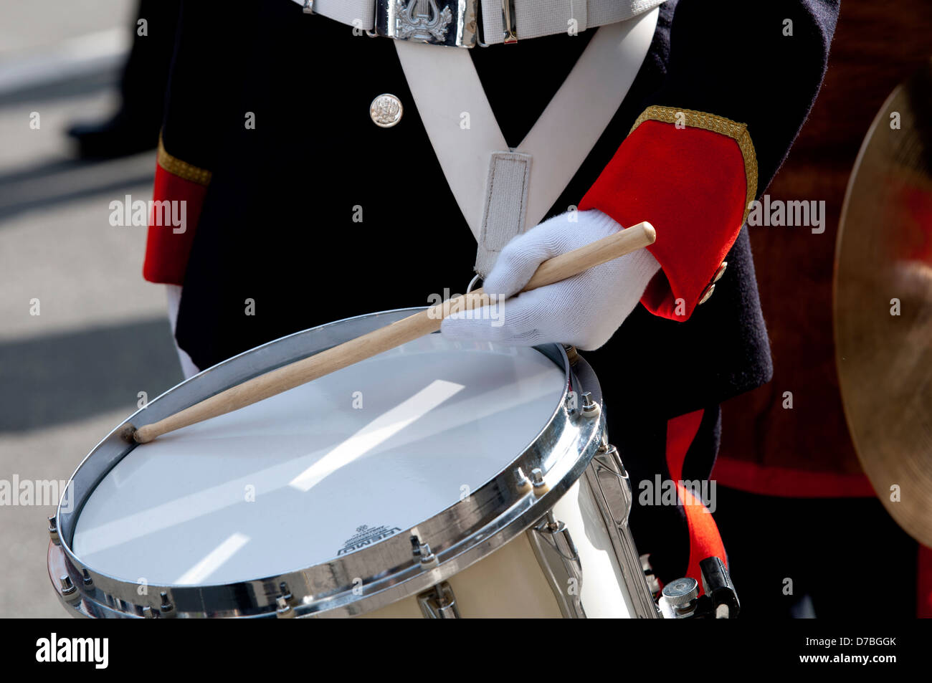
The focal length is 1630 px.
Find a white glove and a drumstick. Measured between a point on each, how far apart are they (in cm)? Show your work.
White glove: pixel (560, 300), depth: about 101.2 cm
Drumstick: pixel (388, 337), depth: about 103.9 cm
Difference in the image plane: about 11.0 cm
Depth difference = 103.9 - 101.2 = 2.7 cm
Distance = sqrt(difference in the image plane^2 + depth difference^2) = sqrt(11.0^2 + 2.7^2) = 11.3 cm
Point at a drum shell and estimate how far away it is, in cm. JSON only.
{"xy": [332, 579], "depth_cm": 93.2}
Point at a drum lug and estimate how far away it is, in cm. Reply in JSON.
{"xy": [617, 523], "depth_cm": 104.5}
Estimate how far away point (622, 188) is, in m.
1.035
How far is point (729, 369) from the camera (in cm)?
118.0
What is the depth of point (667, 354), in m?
1.175
